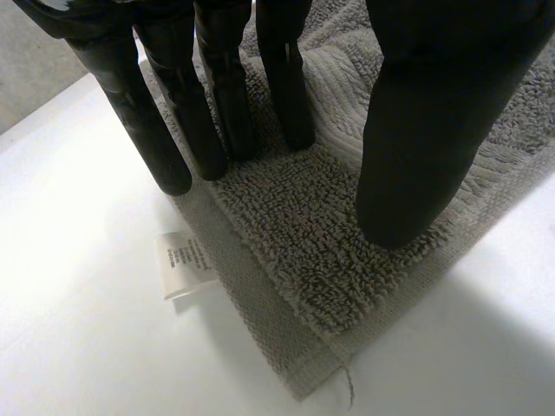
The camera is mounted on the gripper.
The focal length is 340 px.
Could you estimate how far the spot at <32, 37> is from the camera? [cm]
From where the picture was taken, the spot at <32, 37> is about 53.2 centimeters away.
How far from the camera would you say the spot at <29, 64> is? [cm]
From the viewpoint of this photo, the spot at <29, 64> is 54.6 centimeters away.
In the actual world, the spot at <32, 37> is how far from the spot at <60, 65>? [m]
Measured in 3D, the distance from the spot at <32, 37> to the spot at <60, 65> is 0.049 meters.
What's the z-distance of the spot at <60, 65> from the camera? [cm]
From where the picture was taken, the spot at <60, 65> is about 56.4 centimeters away.
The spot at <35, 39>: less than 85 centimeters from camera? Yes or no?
Yes
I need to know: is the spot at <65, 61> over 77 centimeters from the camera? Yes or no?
No
